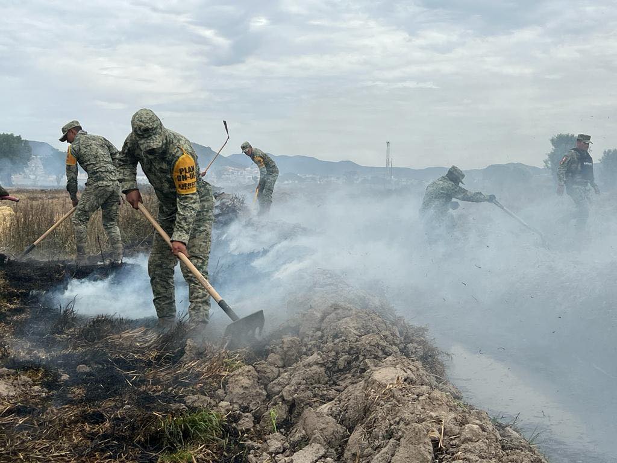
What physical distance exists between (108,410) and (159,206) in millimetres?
2296

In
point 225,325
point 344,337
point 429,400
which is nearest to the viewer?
point 429,400

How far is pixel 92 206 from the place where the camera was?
794 centimetres

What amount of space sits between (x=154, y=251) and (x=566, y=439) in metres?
3.98

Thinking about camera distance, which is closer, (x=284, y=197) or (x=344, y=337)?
(x=344, y=337)

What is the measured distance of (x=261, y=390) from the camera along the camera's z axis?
373 cm

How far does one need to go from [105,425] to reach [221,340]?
155 centimetres

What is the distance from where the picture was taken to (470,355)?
6.44 metres

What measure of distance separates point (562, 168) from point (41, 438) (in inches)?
390

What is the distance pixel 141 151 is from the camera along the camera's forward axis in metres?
4.72

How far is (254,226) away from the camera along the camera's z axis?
1136 centimetres

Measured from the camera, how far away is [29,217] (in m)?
9.34

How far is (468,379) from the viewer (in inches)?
222

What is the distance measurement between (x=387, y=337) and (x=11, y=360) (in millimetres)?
3003

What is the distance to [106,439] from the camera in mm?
2953

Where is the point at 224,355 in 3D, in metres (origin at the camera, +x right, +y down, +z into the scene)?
(-0.65, 0.96, 4.19)

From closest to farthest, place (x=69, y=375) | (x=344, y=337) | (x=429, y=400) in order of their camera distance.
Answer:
(x=429, y=400), (x=69, y=375), (x=344, y=337)

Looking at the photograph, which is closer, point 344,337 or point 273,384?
point 273,384

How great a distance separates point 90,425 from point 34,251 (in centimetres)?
679

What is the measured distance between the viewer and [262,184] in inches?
531

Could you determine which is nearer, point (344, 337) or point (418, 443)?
point (418, 443)

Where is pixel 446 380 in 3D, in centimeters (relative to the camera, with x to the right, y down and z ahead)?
(125, 134, 486)

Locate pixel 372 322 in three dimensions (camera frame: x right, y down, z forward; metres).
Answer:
(0.60, 0.87, 5.13)
